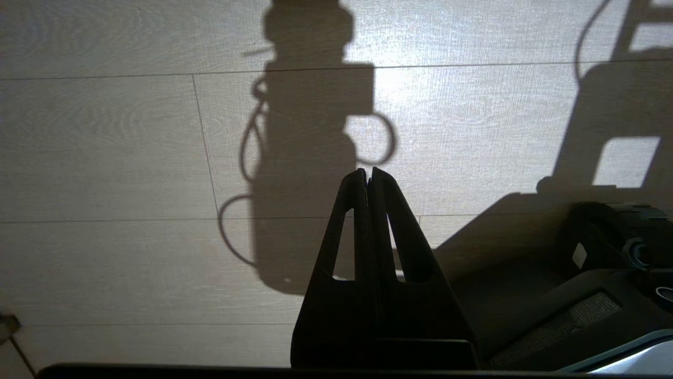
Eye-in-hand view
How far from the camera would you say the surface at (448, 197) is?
46.5 cm
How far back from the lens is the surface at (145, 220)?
49.3 cm
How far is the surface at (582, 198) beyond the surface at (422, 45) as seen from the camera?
6.7 cm
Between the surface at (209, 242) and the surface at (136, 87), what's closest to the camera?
the surface at (136, 87)
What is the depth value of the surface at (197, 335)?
57.8 cm
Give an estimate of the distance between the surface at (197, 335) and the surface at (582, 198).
62.4 cm
